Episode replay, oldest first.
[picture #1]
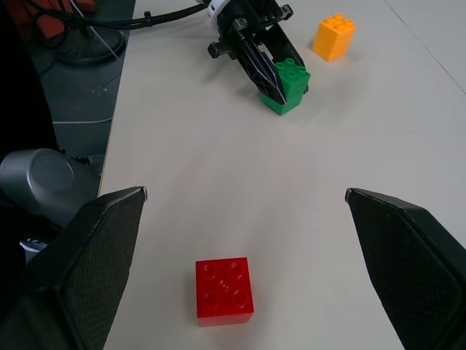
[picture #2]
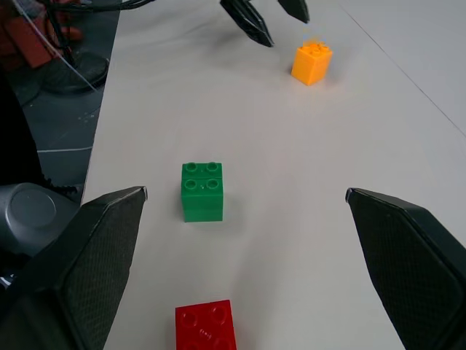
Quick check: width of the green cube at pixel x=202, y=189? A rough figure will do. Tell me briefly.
roughly 1 in
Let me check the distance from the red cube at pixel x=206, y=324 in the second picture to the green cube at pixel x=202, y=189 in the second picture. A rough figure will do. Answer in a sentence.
It's about 3 in.
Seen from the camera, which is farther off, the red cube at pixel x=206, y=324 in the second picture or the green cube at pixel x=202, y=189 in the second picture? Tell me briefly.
Looks like the green cube.
